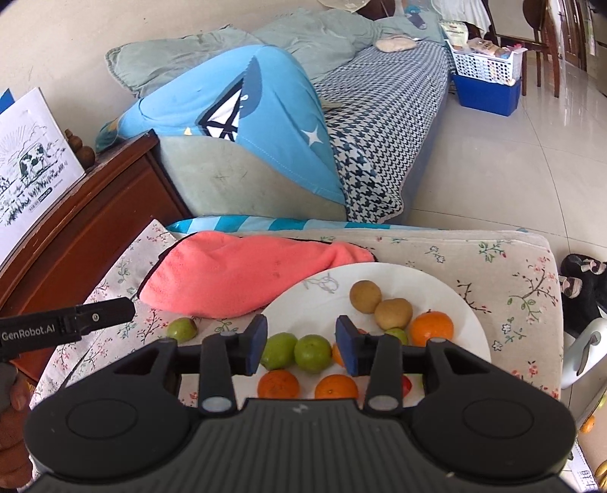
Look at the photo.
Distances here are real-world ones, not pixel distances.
A straight line from point (299,381) to point (260,237) would be seven inches long.
Seen from the camera, point (391,38) lies at a depth of forty-two inches.
Between point (205,272) and point (355,36), the one more in the foreground is point (205,272).
Of point (260,237) and point (299,381), nearest the camera position is point (299,381).
The nearer to the camera, of point (255,297) and point (420,176), is point (255,297).
The direct distance between point (205,272) and point (420,176) works out to twenty-seven inches.
